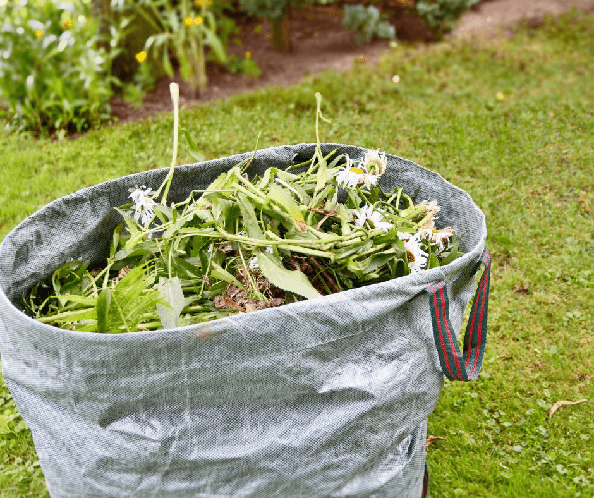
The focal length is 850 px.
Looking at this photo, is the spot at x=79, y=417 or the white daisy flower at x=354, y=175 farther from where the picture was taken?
Looks like the white daisy flower at x=354, y=175.
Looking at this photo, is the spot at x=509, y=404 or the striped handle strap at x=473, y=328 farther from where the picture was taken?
Looks like the spot at x=509, y=404.
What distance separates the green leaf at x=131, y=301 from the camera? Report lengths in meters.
Looks like 0.978 m.
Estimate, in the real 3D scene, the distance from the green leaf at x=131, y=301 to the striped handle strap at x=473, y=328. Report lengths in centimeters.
I'd say 43.3 cm.
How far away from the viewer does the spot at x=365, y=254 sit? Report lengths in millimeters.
Estimated at 1067 mm.
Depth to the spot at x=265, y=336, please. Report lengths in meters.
The depth is 0.923 m.
